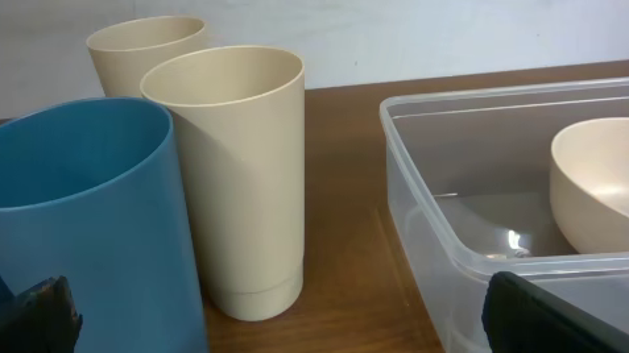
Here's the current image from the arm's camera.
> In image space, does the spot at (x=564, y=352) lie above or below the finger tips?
Below.
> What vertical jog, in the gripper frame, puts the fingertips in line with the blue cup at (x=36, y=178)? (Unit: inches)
Down: 1.8 inches.
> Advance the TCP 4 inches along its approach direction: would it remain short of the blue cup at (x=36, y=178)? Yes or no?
Yes.
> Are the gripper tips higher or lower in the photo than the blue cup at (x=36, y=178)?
Lower.
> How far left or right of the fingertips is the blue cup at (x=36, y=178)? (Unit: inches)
Left: 5.3 inches.
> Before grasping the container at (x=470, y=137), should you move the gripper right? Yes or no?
Yes.
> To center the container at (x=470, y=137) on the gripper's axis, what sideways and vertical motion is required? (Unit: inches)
Right: 6.2 inches / down: 3.2 inches.
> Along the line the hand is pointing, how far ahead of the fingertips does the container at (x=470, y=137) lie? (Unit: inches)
10.2 inches.
